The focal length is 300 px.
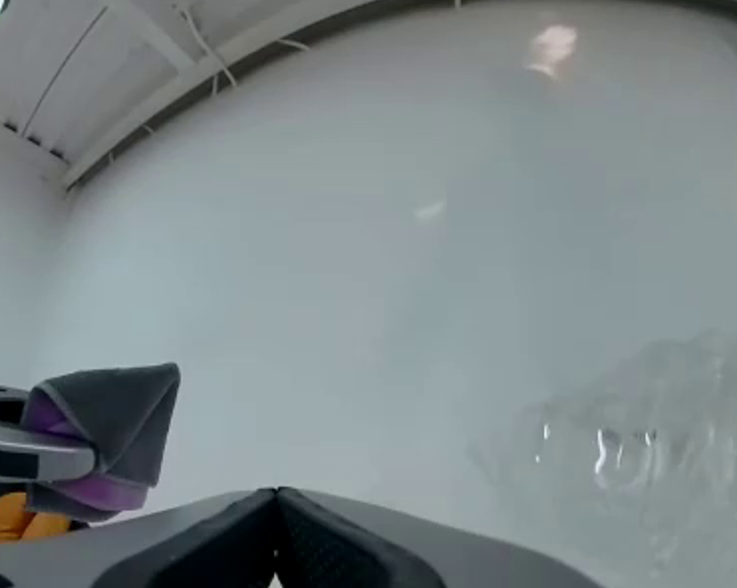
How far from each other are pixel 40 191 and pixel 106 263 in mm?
1672

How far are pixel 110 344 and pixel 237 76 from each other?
1.385 metres

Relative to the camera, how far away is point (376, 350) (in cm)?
57.2

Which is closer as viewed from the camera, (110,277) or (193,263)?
(193,263)

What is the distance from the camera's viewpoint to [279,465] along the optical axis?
529 millimetres

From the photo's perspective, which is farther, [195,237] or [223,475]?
[195,237]

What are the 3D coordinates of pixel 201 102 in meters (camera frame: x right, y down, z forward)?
(-0.808, -1.055, 1.316)

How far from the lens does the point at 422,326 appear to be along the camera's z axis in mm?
563

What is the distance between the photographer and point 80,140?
1.557 m

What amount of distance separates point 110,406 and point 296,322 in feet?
1.633

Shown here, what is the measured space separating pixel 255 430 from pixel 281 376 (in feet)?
0.442

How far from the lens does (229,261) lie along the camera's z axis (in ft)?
2.609

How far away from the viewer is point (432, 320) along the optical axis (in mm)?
562

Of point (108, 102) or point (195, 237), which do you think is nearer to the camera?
point (195, 237)

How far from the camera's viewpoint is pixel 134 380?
17.3 centimetres

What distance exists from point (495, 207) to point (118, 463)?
2.307ft

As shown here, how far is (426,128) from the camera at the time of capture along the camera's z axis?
74.4 cm

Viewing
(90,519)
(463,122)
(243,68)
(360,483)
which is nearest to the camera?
(90,519)

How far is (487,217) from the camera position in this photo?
0.605 meters

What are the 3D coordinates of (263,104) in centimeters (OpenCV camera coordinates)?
(-37.3, -76.7, 106.3)

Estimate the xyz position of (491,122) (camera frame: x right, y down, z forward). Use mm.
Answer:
(305, -406, 692)

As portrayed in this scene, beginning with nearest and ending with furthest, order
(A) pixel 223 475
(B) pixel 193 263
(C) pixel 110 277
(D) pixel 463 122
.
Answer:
(A) pixel 223 475, (D) pixel 463 122, (B) pixel 193 263, (C) pixel 110 277

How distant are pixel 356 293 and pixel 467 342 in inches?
9.38
